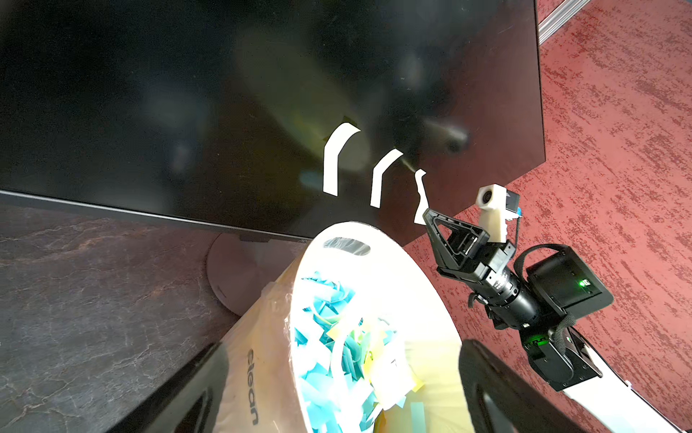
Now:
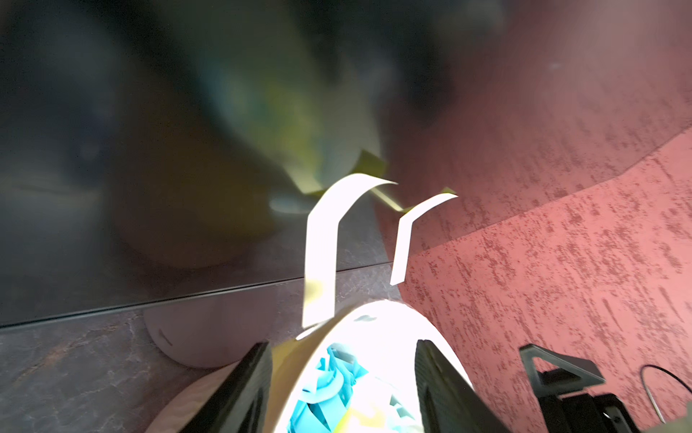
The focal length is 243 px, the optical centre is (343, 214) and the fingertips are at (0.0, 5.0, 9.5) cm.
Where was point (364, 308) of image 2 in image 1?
[345, 227]
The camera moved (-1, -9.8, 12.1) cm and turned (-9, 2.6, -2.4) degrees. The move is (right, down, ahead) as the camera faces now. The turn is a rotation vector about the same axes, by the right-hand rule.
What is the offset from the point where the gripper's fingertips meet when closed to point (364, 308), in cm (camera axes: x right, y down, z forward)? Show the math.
Same point in image 1: (345, 227)
Lens distortion: small
With the camera's turn undone = (345, 227) rotated by (9, -2.6, 2.4) degrees = (334, 189)
Parallax in y = 189 - 308 = -119 px
Pixels from centre = 189 - 214 = -25 px
Depth = (focal length · move down - pixels from centre · move ahead) / parallax = (243 · (-9.8) - (-25) · 12.1) / (-119) = (-2381.4 - (-302.5)) / (-119) = -2078.9 / (-119) = 17.5 cm
Right of the camera ≈ 1.5 cm
Down from the camera ≈ 6.3 cm
From the fingertips = (right, down, depth) - fingertips = (1.5, 6.3, 17.5) - (0.0, 5.0, 9.5) = (1.5, 1.3, 8.0) cm
Would the fingertips close on that exact spot? no
